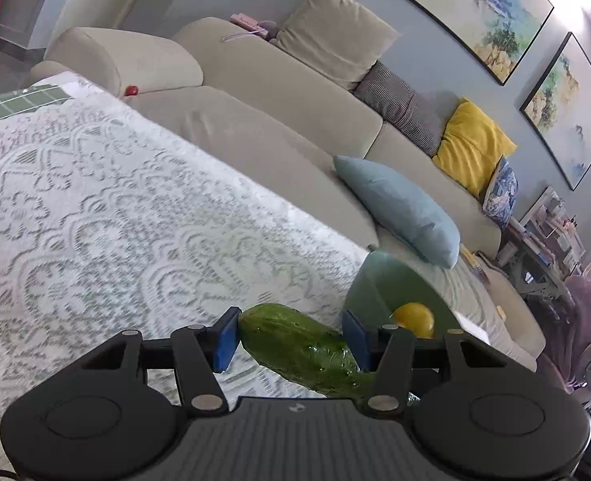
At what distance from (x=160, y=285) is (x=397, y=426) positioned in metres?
0.24

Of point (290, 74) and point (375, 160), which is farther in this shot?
point (375, 160)

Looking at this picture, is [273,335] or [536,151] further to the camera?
[536,151]

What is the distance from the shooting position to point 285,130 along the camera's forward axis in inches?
39.27

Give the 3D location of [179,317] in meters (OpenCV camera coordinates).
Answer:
(-0.098, 0.065, 0.236)

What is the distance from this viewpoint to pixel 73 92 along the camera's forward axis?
1.300 ft

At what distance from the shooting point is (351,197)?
0.82m

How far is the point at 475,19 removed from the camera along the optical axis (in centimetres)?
101.7

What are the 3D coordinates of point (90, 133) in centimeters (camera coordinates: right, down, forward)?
(-30.0, -15.7, 34.5)

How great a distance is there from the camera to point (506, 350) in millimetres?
842

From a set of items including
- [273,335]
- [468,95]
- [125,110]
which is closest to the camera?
[273,335]

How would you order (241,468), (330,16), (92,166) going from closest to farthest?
(241,468), (92,166), (330,16)

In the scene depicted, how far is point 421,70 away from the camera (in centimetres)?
122.0

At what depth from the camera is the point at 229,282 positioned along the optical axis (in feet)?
1.00

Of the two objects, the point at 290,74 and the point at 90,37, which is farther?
the point at 290,74

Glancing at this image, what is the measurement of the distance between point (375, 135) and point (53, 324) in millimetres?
1306

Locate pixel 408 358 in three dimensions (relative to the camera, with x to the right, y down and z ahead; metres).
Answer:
(0.033, 0.035, 0.080)

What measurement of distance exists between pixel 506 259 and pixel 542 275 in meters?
0.27

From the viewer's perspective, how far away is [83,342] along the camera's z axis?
0.16 metres

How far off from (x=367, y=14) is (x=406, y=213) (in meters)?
0.98

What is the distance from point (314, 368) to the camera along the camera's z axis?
5.27 inches

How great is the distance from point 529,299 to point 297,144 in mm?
1541

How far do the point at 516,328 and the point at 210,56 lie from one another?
5.588ft
